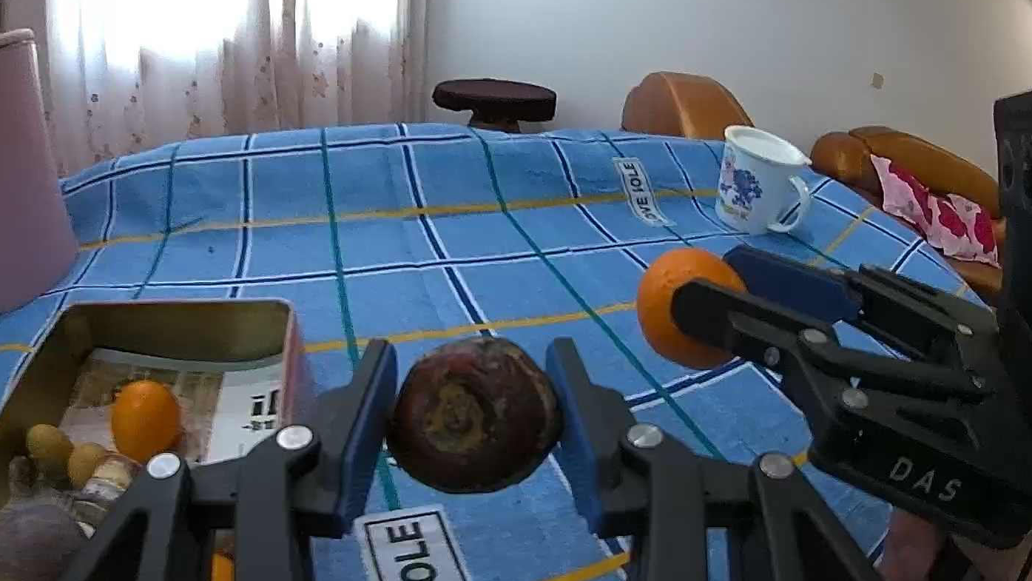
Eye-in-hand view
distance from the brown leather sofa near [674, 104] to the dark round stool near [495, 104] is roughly 35.7 in
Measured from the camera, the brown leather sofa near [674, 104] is 52.1 in away.
